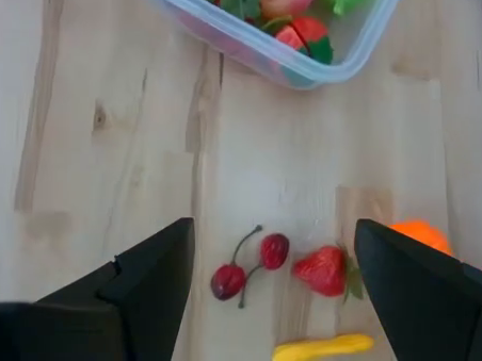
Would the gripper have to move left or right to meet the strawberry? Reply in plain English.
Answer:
Right, I think.
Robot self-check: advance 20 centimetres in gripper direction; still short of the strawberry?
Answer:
No.
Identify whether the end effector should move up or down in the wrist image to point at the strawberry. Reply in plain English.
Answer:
Direction: down.
